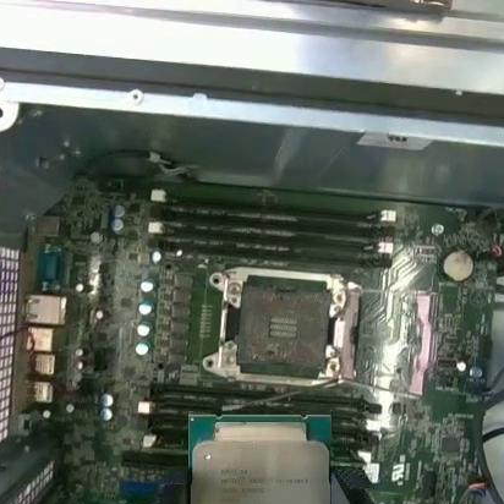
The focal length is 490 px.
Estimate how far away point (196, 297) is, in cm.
32.5
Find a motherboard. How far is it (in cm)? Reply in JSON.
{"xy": [185, 300], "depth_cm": 32.0}
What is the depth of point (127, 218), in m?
0.324
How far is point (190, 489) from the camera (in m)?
0.149
